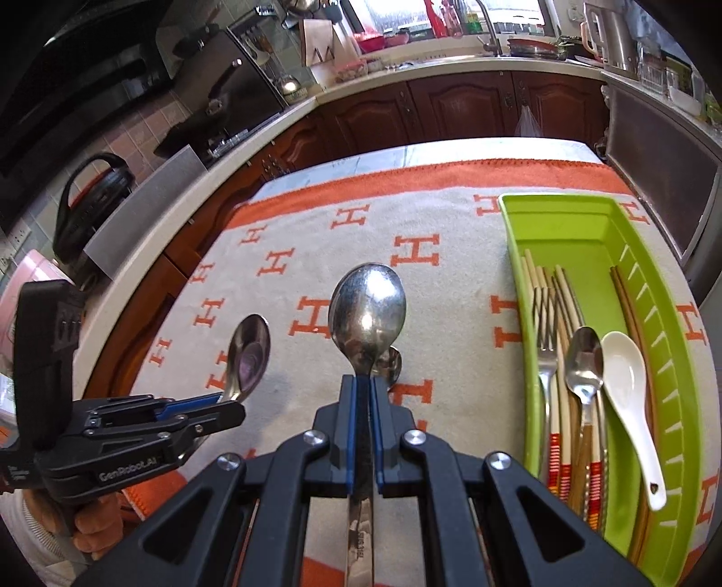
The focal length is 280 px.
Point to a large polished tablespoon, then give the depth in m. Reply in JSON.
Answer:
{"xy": [368, 312], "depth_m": 0.136}

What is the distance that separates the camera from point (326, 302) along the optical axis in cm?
25.5

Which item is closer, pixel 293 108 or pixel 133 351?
pixel 133 351

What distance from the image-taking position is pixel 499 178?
0.28 m

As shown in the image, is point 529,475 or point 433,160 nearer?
point 529,475

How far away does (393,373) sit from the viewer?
0.18 m

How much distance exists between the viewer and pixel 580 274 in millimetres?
174

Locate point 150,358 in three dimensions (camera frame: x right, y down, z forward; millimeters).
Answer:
(-322, 71, 325)

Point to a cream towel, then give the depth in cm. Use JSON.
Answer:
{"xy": [456, 289], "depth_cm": 21.4}

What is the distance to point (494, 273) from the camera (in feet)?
0.69

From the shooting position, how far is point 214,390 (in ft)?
0.79

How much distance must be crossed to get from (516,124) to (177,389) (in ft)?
3.76

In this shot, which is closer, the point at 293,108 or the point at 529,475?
the point at 529,475

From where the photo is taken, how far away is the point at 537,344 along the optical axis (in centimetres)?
15.2

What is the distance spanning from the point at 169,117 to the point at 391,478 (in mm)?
1383

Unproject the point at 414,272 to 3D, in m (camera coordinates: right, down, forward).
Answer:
(0.047, -0.035, 0.240)

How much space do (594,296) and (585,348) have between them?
0.214 feet

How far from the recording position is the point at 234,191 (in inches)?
22.77

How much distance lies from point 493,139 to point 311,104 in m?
0.74
